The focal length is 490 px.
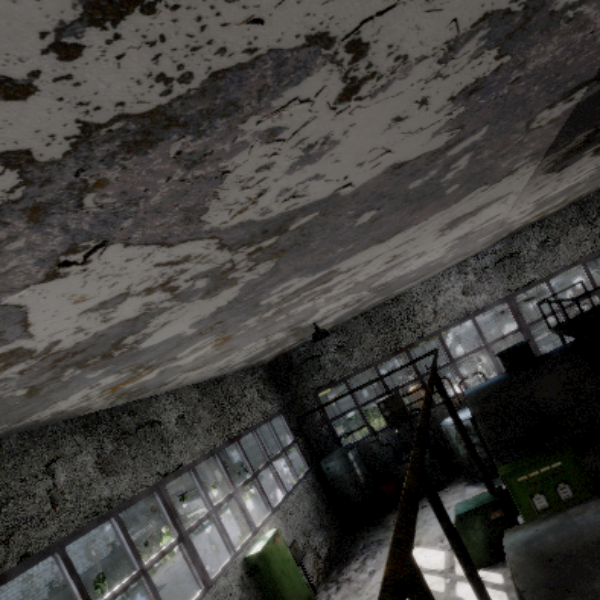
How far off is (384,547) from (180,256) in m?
12.9

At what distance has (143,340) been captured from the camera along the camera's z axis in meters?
6.17

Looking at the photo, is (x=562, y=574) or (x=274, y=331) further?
(x=274, y=331)

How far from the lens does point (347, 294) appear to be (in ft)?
36.4

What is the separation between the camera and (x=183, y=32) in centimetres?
201

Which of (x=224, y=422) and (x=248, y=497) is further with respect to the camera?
(x=248, y=497)

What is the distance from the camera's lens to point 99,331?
4.99 metres

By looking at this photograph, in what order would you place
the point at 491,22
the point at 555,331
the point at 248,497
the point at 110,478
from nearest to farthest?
the point at 491,22
the point at 110,478
the point at 555,331
the point at 248,497

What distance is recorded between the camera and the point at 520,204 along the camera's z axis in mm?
10498

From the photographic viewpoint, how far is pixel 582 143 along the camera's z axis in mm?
7433

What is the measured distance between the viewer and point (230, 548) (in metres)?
11.1

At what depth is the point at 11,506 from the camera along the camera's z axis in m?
7.29

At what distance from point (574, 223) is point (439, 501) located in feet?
48.9

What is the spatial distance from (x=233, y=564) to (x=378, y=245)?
8.12 meters

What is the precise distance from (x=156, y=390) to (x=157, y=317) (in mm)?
6110

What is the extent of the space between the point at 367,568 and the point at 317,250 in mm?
10833

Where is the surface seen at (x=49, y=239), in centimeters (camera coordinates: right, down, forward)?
(-138, -31, 295)

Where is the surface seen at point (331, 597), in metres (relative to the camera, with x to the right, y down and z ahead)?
(0.84, 8.12, 12.31)

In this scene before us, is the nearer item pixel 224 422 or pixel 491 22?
pixel 491 22

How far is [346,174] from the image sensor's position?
13.4 ft

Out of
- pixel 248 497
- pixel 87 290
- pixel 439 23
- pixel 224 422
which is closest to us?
pixel 439 23

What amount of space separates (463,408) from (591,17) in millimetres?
14940

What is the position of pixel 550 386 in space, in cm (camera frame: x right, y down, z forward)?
(496, 170, 903)
